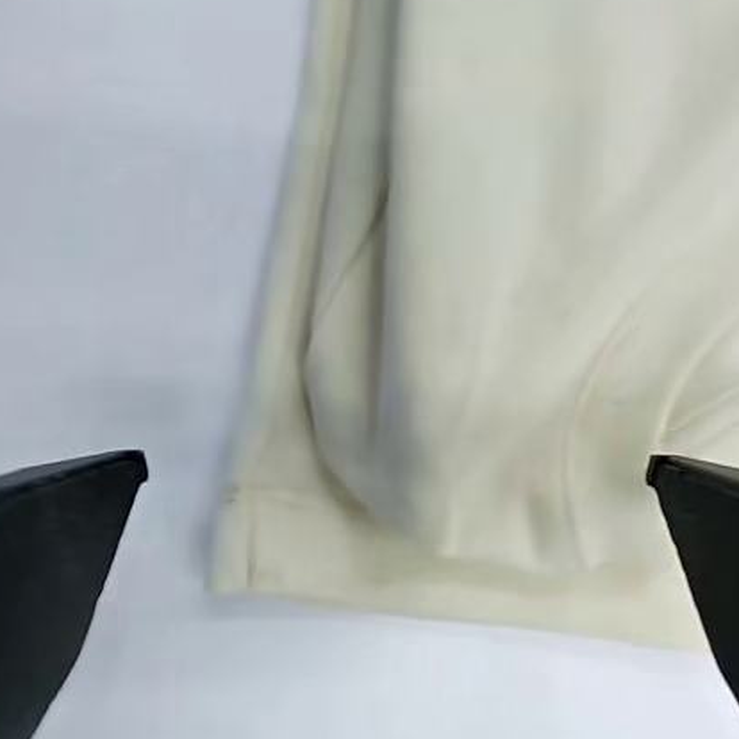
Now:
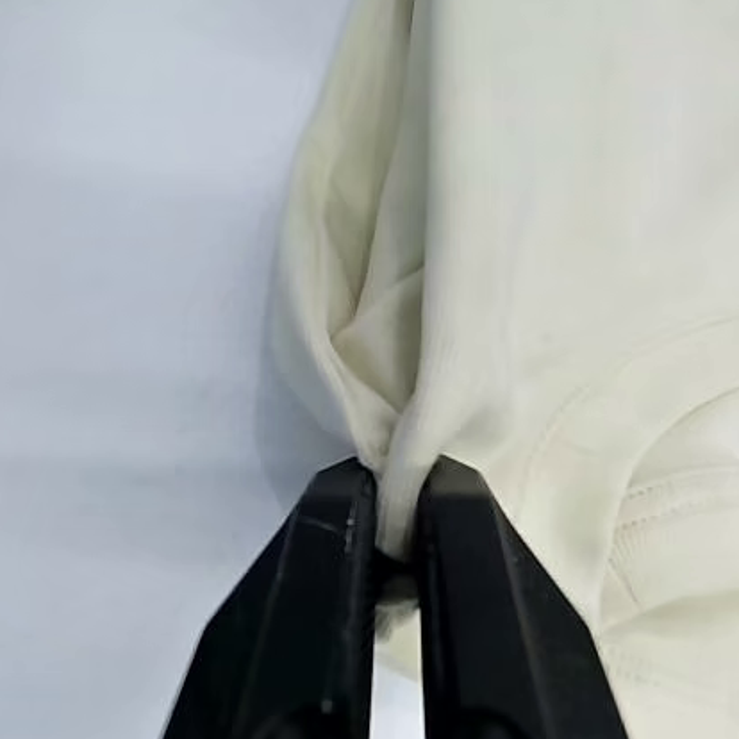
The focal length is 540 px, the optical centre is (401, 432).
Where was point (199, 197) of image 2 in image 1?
[214, 37]
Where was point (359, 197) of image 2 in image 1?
[380, 30]
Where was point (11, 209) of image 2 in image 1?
[25, 52]
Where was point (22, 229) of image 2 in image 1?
[37, 72]
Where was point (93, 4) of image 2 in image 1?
out of view
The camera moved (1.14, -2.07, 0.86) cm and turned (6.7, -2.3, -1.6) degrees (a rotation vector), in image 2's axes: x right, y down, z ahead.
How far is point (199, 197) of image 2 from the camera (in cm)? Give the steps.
Match in image 1: (214, 37)
Lens distortion: small
Corrected for the turn = (214, 37) rotated by (-6.7, 2.3, 1.6) degrees = (260, 126)
Disparity in y = 126 - 197 = -71 px
Pixels from centre = 126 - 432 = -306 px
Depth = (focal length * move down - pixels from centre * move ahead) / disparity = (540 * (-2.07) - (-306) * 0.86) / (-71) = (-1117.8 - (-263.16)) / (-71) = -854.64 / (-71) = 12.0 cm
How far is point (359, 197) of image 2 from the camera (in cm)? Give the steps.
Match in image 1: (380, 30)
Lens distortion: small
Corrected for the turn = (380, 30) rotated by (-6.7, 2.3, 1.6) degrees = (412, 121)
Disparity in y = 121 - 197 = -76 px
Pixels from centre = 121 - 432 = -311 px
Depth = (focal length * move down - pixels from centre * move ahead) / disparity = (540 * (-2.07) - (-311) * 0.86) / (-76) = (-1117.8 - (-267.46)) / (-76) = -850.34 / (-76) = 11.2 cm
